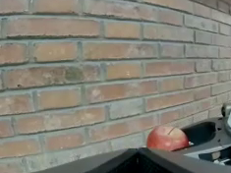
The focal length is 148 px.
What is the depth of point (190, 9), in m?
0.52
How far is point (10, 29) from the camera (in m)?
0.26
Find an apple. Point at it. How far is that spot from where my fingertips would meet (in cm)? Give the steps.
Where the fingertips would meet: at (148, 150), depth ≈ 11.0 cm
Apple: at (167, 139), depth ≈ 24.0 cm
Forward = object depth - fingertip depth = 24.0 - 11.0 = 13.0 cm
Right of the fingertips ≈ 4.1 cm
Down from the fingertips ≈ 4.3 cm
Straight-line distance = sqrt(forward^2 + right^2 + down^2) = sqrt(13.0^2 + 4.1^2 + 4.3^2) = 14.3 cm
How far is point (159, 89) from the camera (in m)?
0.50
